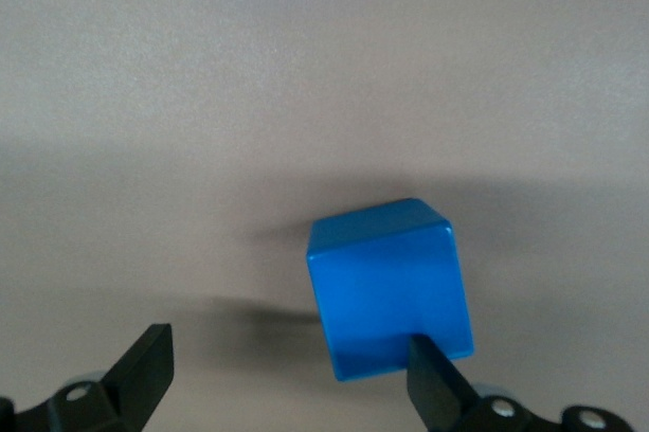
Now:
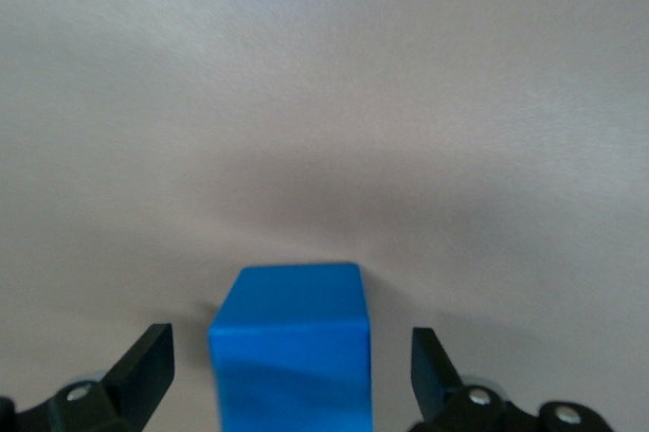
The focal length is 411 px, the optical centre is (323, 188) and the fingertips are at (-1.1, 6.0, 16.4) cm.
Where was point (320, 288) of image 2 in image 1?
[391, 217]
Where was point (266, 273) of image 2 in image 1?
[335, 219]
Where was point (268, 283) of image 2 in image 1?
[342, 225]
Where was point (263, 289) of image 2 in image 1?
[340, 229]
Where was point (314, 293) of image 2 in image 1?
[389, 221]
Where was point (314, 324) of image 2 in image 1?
[398, 236]
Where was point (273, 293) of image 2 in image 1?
[351, 228]
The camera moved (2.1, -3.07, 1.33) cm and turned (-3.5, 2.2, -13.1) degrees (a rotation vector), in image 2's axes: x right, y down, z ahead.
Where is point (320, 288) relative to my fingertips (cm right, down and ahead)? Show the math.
In image 1: (391, 217)
Lens distortion: small
Corrected for the turn = (391, 217) rotated by (3.5, -2.2, 13.1) degrees = (369, 205)
Disparity in y = 205 − 288 = -83 px
Pixels from centre = 205 − 188 = 17 px
Depth = (focal length × move down − pixels from centre × move ahead) / disparity = (411 × (-3.07) − 17 × 1.33) / (-83) = (-1261.77 − 22.61) / (-83) = -1284.38 / (-83) = 15.5 cm
Right of the camera = (x − centre x) × depth / focal length = (320 − 323) × 15.5 / 411 = -0.1 cm
Down from the camera = (y − centre y) × depth / focal length = (288 − 188) × 15.5 / 411 = 3.8 cm
Offset = (right, down, depth) − fingertips = (-0.1, 3.8, 15.5) − (-1.1, 6.0, 16.4) = (1.0, -2.2, -0.9) cm
Between the fingers? no
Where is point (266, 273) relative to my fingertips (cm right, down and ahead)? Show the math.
In image 1: (335, 219)
Lens distortion: small
Corrected for the turn = (335, 219) rotated by (3.5, -2.2, 13.1) degrees = (315, 194)
Disparity in y = 194 − 273 = -79 px
Pixels from centre = 194 − 188 = 6 px
Depth = (focal length × move down − pixels from centre × move ahead) / disparity = (411 × (-3.07) − 6 × 1.33) / (-79) = (-1261.77 − 7.98) / (-79) = -1269.75 / (-79) = 16.1 cm
Right of the camera = (x − centre x) × depth / focal length = (266 − 323) × 16.1 / 411 = -2.2 cm
Down from the camera = (y − centre y) × depth / focal length = (273 − 188) × 16.1 / 411 = 3.3 cm
Offset = (right, down, depth) − fingertips = (-2.2, 3.3, 16.1) − (-1.1, 6.0, 16.4) = (-1.1, -2.7, -0.3) cm
Between the fingers? no
